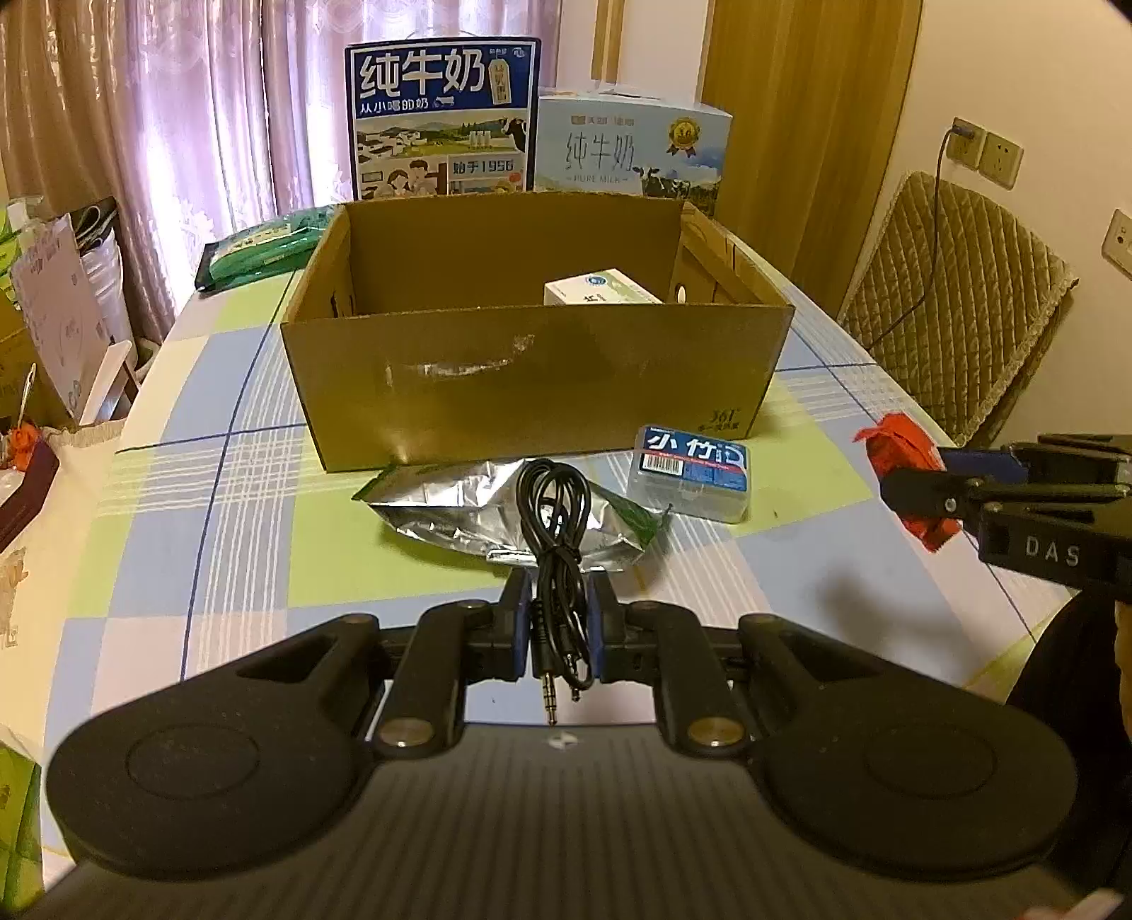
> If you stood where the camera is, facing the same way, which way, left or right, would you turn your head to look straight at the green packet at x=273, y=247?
Left
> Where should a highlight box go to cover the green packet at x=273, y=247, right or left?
Left
